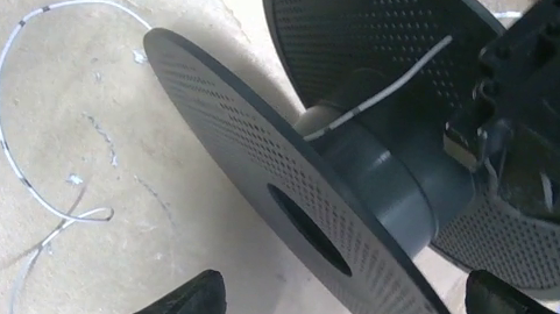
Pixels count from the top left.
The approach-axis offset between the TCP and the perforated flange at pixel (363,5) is 10.3 centimeters.
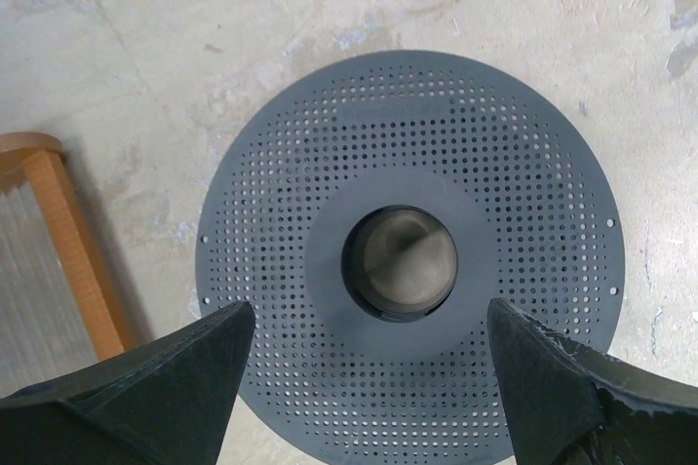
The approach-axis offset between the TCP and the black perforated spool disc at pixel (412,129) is 8.6 centimeters.
